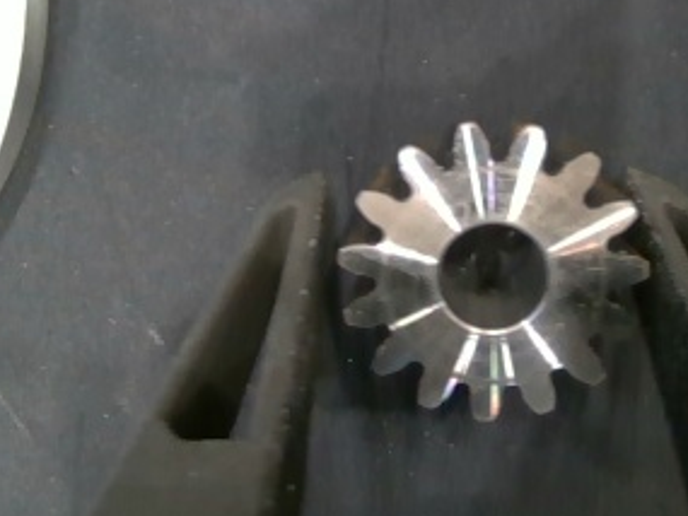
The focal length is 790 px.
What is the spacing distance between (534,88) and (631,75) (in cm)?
1.5

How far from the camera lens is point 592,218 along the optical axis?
105 mm

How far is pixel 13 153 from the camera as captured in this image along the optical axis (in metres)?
0.137

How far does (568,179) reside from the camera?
4.20 inches

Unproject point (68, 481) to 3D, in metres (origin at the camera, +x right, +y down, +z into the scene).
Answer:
(-0.051, 0.042, 0.152)

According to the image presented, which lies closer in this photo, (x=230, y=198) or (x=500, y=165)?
(x=500, y=165)

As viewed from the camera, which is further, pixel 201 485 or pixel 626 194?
pixel 626 194

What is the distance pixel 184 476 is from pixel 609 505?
93 mm

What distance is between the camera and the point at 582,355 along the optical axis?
108mm

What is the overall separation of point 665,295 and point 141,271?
3.46 inches

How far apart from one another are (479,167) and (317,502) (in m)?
0.073

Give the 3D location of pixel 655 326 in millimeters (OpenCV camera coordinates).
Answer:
(41, 9, 100)

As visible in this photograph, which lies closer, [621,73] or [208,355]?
[208,355]

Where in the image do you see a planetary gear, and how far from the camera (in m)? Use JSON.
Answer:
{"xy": [481, 273], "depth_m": 0.109}

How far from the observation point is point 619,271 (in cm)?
10.4

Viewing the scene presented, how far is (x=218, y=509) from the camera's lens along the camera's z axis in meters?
0.070

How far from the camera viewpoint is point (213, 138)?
0.133 metres

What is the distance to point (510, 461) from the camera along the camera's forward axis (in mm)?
139
